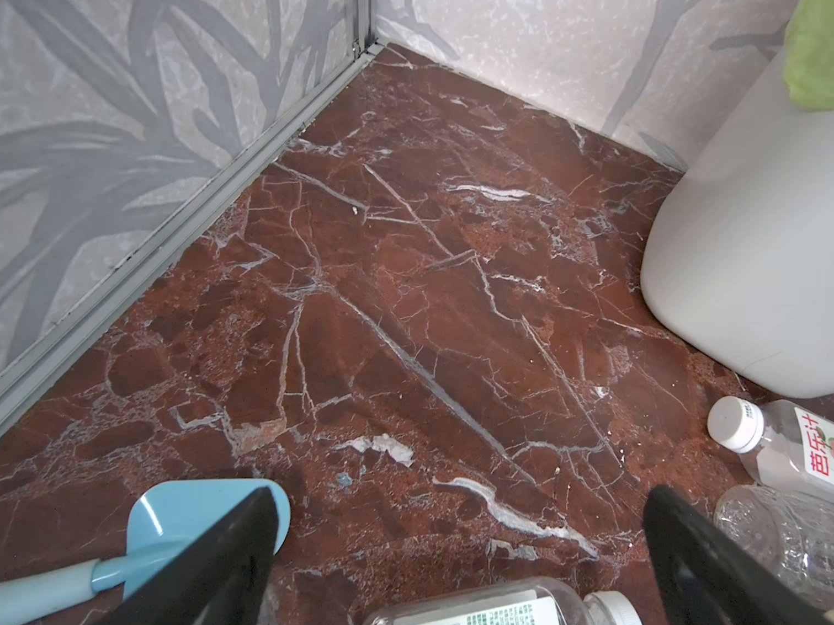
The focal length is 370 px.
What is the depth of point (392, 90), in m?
0.473
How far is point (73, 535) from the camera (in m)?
0.211
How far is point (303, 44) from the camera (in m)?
0.468
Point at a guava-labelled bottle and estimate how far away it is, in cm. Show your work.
Pixel: (538, 604)
Edge pixels: (401, 604), (630, 604)
Span in pixels = 630 - 401 = 229 px
True span ≈ 13.6 cm
Depth = focal length * true span / span in pixels = 370 * 13.6 / 229 = 22.0 cm
